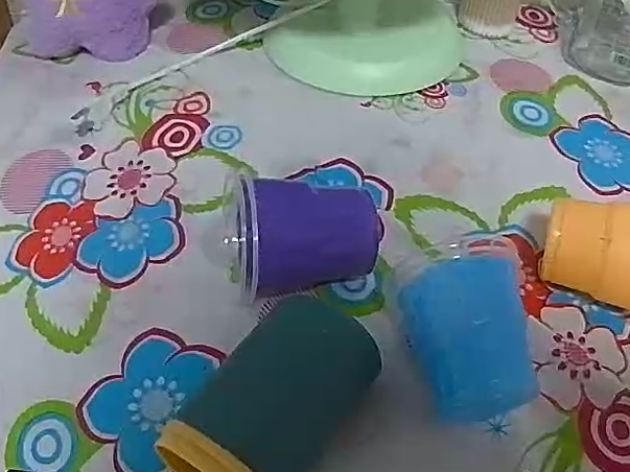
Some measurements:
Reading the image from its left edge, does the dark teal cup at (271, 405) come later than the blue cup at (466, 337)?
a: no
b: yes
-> a
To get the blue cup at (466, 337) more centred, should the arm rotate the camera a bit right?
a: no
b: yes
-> b
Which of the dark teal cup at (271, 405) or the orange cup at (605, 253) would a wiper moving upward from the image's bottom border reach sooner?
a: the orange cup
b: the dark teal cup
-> b
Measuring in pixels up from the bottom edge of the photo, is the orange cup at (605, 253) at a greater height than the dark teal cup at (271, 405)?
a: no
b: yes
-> b
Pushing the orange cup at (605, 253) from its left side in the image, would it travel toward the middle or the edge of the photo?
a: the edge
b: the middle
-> a
